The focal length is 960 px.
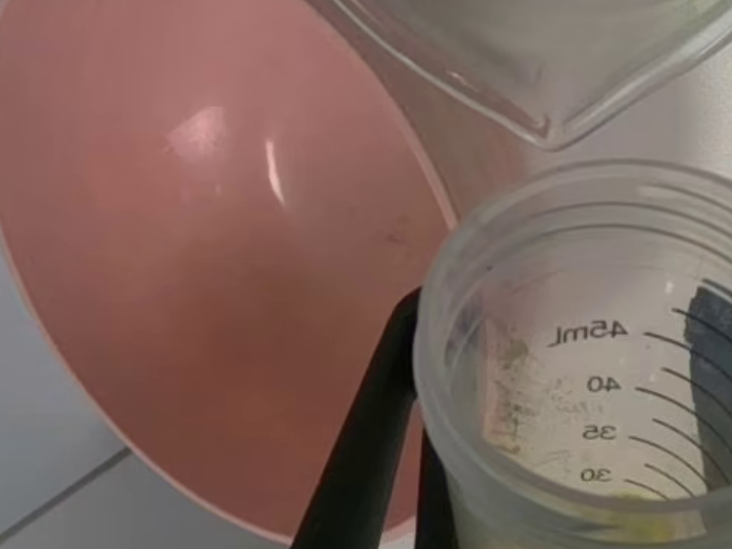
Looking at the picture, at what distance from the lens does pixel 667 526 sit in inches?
2.81

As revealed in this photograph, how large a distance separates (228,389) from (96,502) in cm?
17.2

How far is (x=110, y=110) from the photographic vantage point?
262 millimetres

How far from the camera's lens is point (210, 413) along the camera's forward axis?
27.5 centimetres

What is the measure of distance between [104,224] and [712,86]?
0.541 feet

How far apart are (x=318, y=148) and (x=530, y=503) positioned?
0.206 meters

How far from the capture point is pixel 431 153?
170 millimetres

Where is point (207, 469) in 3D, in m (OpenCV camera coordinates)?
(-0.042, 0.054, 0.265)

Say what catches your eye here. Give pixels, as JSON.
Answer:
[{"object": "clear ribbed yellow tube", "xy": [621, 443]}]

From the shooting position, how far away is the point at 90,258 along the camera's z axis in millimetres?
276

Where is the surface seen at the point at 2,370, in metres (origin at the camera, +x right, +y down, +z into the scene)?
(-0.128, 0.036, 0.362)

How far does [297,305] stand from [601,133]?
106 mm

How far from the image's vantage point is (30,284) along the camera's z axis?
268 millimetres

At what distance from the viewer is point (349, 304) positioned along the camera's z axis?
285 mm

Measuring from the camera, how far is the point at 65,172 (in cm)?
26.6
